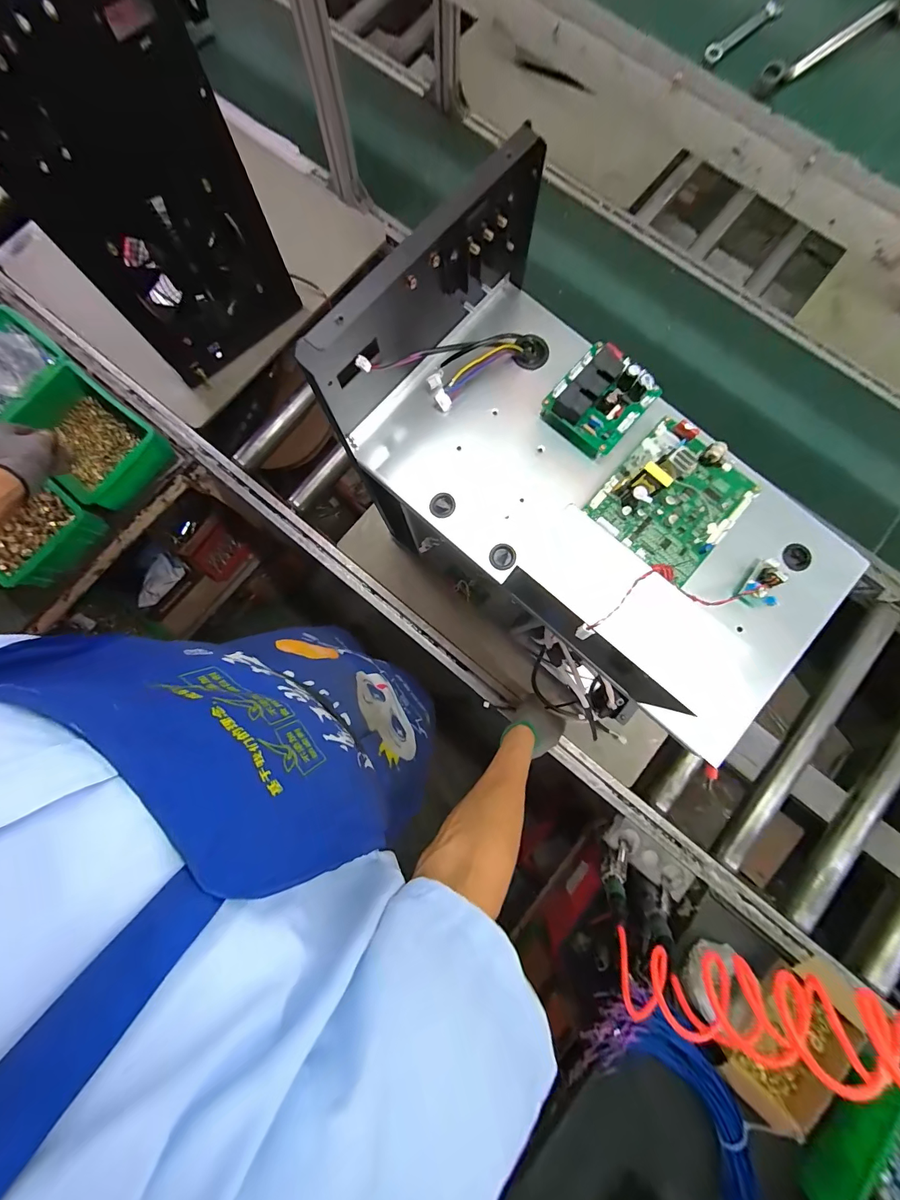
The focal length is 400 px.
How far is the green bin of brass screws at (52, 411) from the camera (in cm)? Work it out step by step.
Opposite edges: (35, 382), (141, 493)
Actual span ~ 29.0 cm
Apparent span = sqrt((141 - 35)**2 + (493 - 382)**2) = 153 px
Distance from the camera = focal length * actual span / apparent span = 400 * 29.0 / 153 = 75.8 cm
